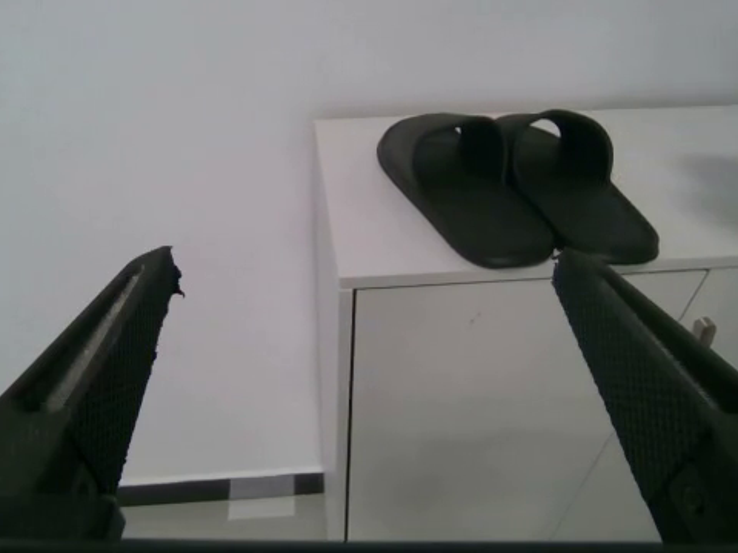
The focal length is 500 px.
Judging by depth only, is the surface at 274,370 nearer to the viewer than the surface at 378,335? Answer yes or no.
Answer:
no
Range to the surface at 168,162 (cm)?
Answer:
57.9 cm
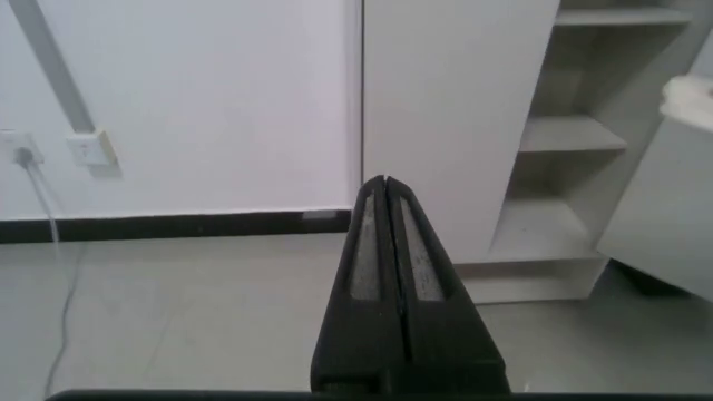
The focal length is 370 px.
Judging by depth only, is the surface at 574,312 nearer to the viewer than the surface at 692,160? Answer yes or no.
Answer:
no
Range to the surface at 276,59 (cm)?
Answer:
77.2 cm
